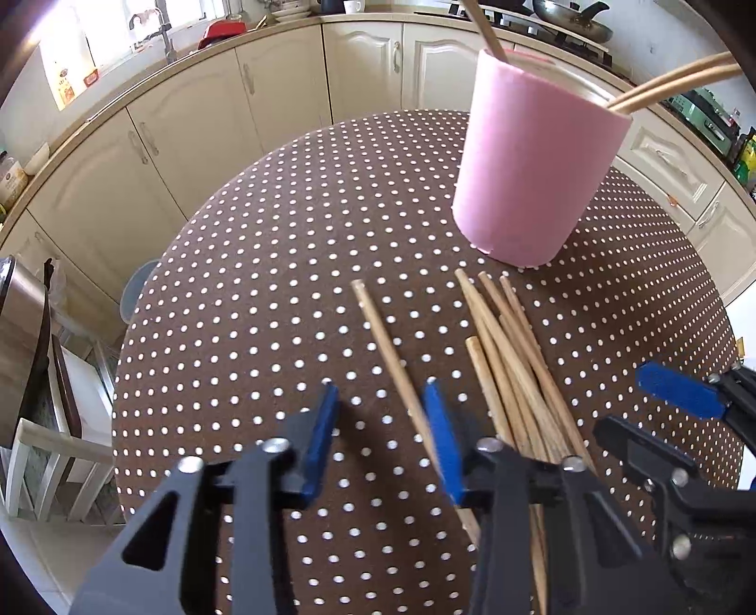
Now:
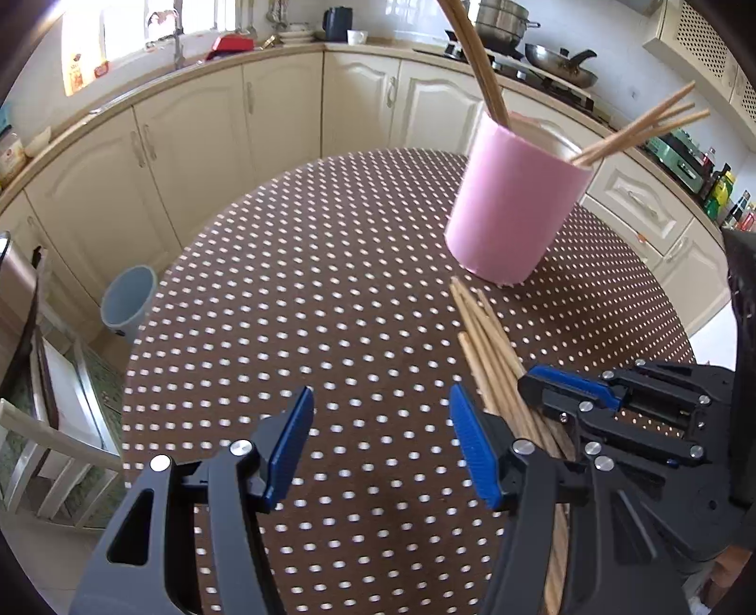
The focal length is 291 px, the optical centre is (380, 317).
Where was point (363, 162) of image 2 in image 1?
[355, 129]
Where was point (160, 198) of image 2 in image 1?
[167, 191]
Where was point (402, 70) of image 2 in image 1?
[406, 34]
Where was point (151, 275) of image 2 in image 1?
hidden
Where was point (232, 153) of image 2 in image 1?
[237, 136]
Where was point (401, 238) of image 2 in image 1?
[398, 215]
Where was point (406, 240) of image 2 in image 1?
[403, 218]
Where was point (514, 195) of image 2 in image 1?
[532, 152]
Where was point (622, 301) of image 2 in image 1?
[664, 281]
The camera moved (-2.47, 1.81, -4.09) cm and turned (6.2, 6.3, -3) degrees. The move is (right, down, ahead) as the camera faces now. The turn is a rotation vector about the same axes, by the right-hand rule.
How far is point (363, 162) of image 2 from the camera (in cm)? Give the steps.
Same point in image 1: (355, 129)
Lens distortion: too large to triangulate
Depth ≈ 31.1 cm
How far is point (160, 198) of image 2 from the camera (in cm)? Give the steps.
Same point in image 1: (167, 191)
Lens distortion: too large to triangulate
Depth ≈ 76.2 cm
